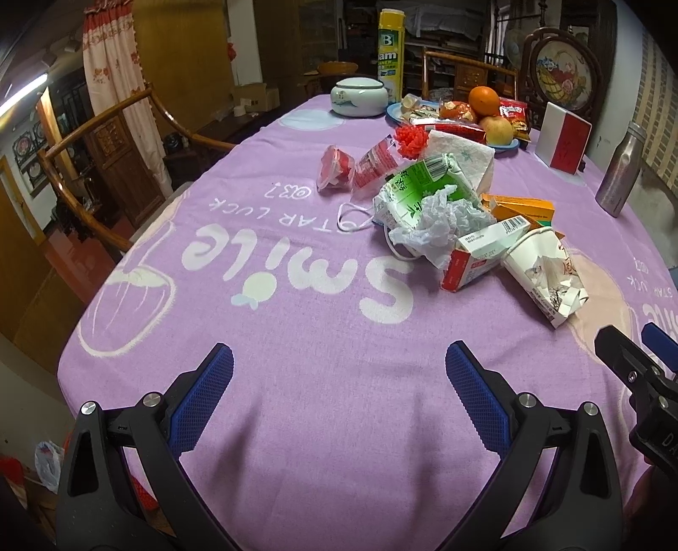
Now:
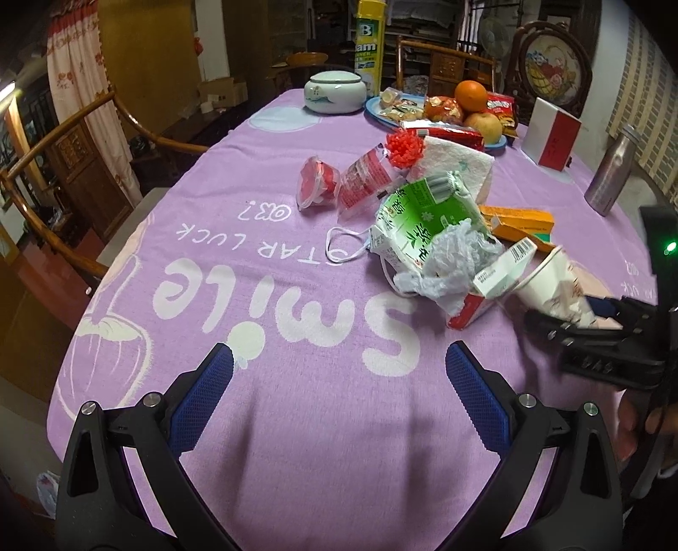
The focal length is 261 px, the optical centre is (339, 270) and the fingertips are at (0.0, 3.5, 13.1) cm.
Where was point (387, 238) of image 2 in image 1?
[387, 204]
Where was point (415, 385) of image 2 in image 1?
[405, 332]
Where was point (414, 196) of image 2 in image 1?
[415, 177]
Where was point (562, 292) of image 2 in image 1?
[547, 265]
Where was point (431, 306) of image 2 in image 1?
[426, 268]
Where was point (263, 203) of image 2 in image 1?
[287, 185]
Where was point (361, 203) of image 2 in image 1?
[371, 185]
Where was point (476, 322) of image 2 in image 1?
[469, 286]
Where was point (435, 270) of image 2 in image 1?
[423, 224]
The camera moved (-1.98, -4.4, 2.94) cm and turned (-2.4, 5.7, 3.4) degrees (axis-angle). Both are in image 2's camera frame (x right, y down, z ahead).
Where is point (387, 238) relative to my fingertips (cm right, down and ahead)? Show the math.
Same point in image 1: (387, 204)
Lens distortion: small
Corrected for the turn = (387, 204) rotated by (2.4, -5.7, -3.4) degrees = (357, 191)
Disparity in y = 191 - 238 = -47 px
Pixels from centre = 191 - 270 = -79 px
Depth = (focal length * move down - pixels from centre * move ahead) / disparity = (261 * (-4.4) - (-79) * 2.94) / (-47) = (-1148.4 - (-232.26)) / (-47) = -916.14 / (-47) = 19.5 cm
Right of the camera = (x - centre x) * depth / focal length = (387 - 339) * 19.5 / 261 = 3.6 cm
Down from the camera = (y - centre y) * depth / focal length = (238 - 270) * 19.5 / 261 = -2.4 cm
From the fingertips = (right, down, depth) - fingertips = (3.6, -2.4, 19.5) - (0.0, 3.5, 13.1) = (3.6, -5.9, 6.4) cm
Between the fingers? no
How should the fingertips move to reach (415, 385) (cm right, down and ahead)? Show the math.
Same point in image 1: (405, 332)
Lens distortion: too large to triangulate
Depth by eye ≈ 16.5 cm
Right of the camera ≈ 5.3 cm
Down from the camera ≈ 8.0 cm
From the fingertips = (right, down, depth) - fingertips = (5.3, 8.0, 16.5) - (0.0, 3.5, 13.1) = (5.3, 4.5, 3.4) cm
Between the fingers? no
